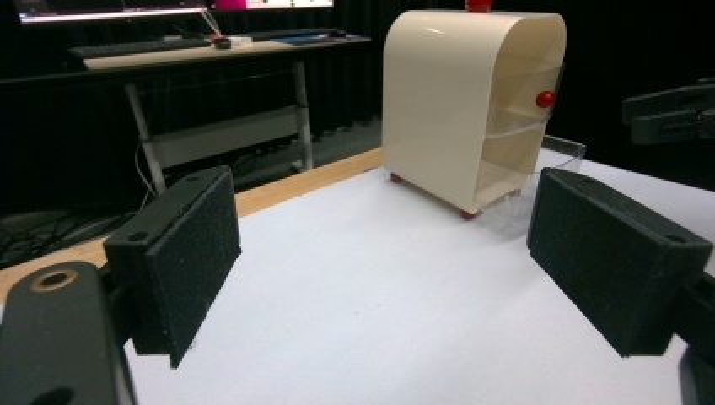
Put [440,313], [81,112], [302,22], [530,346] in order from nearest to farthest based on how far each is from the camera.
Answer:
1. [530,346]
2. [440,313]
3. [81,112]
4. [302,22]

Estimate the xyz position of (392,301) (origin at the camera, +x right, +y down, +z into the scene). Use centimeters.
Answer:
(3.1, 8.5, 31.2)

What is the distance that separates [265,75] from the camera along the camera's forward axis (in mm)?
2056

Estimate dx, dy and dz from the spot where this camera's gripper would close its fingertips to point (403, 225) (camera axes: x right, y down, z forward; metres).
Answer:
(0.043, 0.020, 0.302)

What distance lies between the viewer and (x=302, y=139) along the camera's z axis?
1925 mm

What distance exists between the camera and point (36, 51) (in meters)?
1.37

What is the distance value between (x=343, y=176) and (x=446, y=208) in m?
0.18

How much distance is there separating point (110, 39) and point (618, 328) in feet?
5.65

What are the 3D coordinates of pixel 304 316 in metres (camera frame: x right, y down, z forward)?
(-0.042, 0.093, 0.298)

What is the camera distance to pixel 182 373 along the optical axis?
252 millimetres

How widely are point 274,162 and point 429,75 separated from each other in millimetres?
1928

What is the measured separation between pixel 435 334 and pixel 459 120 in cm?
21.5

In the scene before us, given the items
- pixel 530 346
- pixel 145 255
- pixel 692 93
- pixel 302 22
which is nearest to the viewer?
pixel 145 255

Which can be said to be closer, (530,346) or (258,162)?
(530,346)

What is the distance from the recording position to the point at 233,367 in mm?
257

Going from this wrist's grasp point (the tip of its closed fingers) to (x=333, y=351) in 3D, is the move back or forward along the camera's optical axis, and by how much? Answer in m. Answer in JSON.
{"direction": "forward", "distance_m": 0.155}

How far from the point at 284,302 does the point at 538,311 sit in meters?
0.21

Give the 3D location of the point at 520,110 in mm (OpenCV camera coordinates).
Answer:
(163, -91, 362)

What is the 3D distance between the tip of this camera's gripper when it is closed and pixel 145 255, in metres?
0.07

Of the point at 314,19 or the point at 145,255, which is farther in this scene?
the point at 314,19

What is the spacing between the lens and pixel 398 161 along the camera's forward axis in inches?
18.68

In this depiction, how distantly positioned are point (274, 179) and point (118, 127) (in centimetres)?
75.5

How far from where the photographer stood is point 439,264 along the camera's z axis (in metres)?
0.35

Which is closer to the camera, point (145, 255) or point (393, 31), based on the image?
point (145, 255)

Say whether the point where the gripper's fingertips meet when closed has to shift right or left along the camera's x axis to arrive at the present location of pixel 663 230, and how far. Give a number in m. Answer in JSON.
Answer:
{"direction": "right", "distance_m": 0.046}

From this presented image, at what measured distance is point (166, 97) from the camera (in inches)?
69.21

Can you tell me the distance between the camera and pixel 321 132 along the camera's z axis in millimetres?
2533
